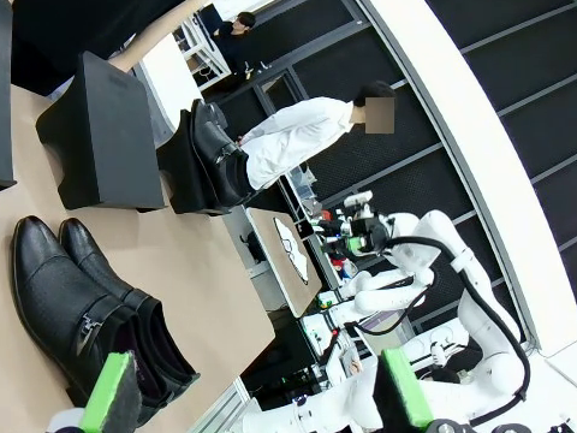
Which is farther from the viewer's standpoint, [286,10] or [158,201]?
[286,10]

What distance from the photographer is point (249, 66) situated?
4.450 metres

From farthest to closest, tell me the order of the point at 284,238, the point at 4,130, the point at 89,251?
1. the point at 284,238
2. the point at 89,251
3. the point at 4,130

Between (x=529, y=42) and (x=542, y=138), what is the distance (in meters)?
1.005

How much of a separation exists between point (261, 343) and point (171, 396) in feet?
2.018

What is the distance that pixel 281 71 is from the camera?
14.280ft

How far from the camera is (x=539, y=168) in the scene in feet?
12.137

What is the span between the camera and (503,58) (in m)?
3.792

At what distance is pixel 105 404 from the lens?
105mm

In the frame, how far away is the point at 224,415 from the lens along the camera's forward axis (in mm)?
992

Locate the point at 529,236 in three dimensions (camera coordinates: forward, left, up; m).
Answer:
(3.671, -2.267, -0.159)

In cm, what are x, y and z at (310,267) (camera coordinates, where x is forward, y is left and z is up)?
(287.6, -14.9, -33.7)

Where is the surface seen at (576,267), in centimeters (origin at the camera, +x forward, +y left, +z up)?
(358.8, -281.4, -45.4)

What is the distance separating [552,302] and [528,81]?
2.142 m

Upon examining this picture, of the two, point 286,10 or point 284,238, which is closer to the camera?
point 284,238

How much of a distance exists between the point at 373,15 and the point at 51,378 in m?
4.473

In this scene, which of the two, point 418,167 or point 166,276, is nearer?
point 166,276

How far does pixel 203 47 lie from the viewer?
3707mm

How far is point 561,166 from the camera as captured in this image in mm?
3633

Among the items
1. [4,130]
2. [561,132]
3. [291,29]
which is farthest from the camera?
[291,29]

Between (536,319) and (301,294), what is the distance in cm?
268.4

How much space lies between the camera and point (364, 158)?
4.236 m

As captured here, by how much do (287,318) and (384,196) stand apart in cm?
243.6
